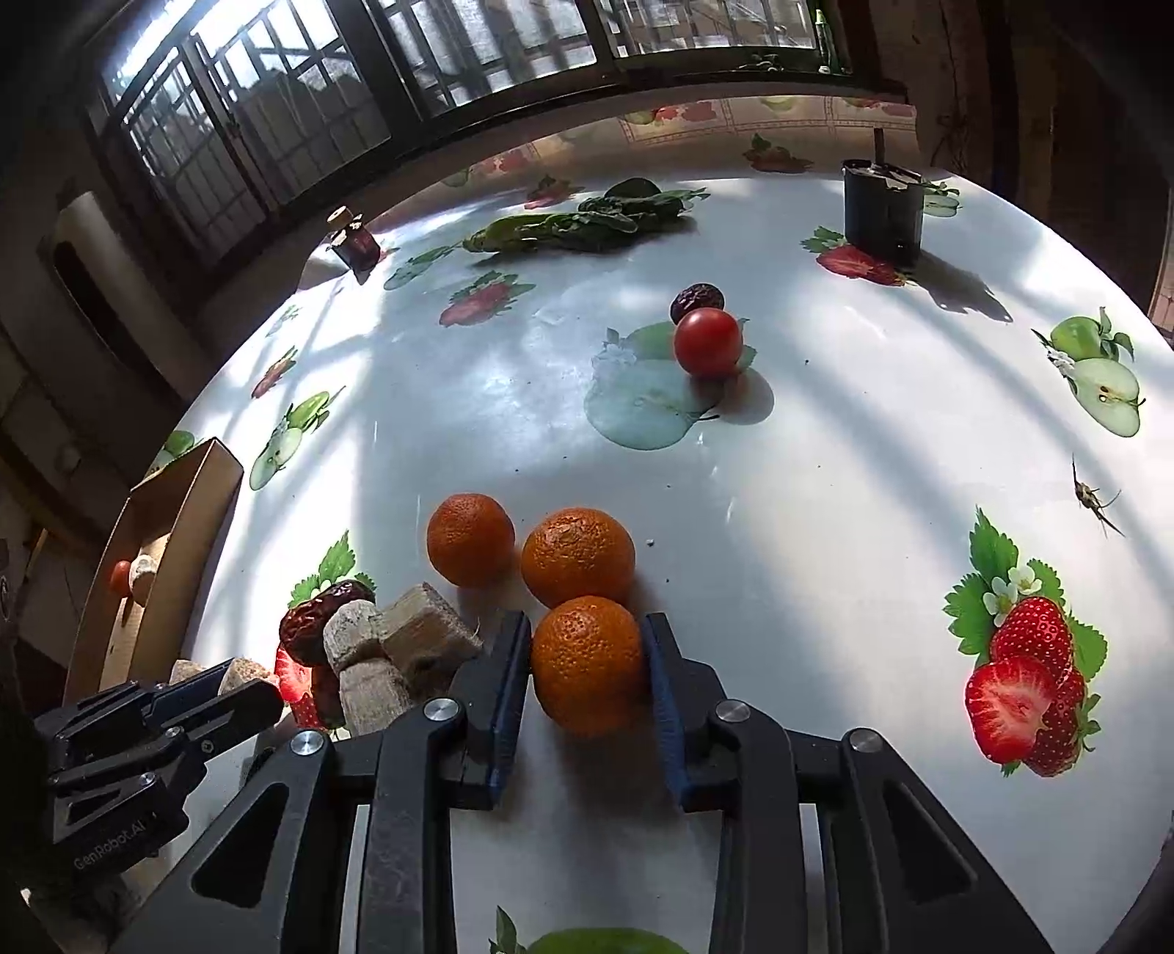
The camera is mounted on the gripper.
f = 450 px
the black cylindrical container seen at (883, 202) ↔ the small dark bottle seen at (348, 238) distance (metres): 0.616
